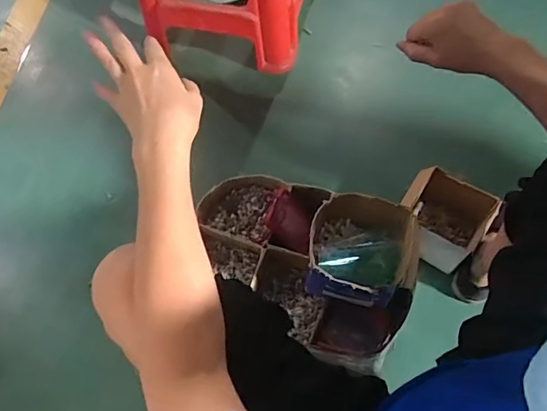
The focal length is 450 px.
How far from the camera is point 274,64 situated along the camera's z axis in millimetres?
1190

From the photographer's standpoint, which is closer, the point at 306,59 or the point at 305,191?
the point at 305,191

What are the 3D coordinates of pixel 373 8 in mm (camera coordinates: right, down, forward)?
(227, -445, 1022)

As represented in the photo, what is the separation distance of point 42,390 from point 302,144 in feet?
2.334

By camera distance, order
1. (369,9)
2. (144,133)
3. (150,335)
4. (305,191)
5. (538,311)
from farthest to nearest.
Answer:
(369,9)
(305,191)
(538,311)
(144,133)
(150,335)

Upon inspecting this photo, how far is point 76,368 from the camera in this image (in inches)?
34.74

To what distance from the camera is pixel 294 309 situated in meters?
0.789

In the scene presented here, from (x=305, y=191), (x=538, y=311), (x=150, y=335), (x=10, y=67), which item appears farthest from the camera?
(x=10, y=67)

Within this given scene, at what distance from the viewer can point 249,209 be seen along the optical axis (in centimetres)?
87.5

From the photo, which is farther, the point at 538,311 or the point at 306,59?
the point at 306,59

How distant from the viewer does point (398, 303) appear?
70.5cm

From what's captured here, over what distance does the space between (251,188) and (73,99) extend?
63.0 cm

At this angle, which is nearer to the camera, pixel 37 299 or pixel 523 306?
pixel 523 306

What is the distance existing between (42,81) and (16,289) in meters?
0.569

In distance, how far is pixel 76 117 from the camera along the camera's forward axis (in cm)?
116.8

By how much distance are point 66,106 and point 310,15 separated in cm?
67.2

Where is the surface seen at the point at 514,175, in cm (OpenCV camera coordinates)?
(53.9, -6.8, 101.1)

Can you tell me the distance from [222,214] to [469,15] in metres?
0.533

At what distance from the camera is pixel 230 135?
3.502 ft

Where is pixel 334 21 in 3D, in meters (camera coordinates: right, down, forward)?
(0.135, -0.409, 1.005)

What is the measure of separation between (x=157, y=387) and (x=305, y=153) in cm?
75.5

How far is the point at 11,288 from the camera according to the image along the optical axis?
2.951 feet

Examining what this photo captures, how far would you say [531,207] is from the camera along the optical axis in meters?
0.534
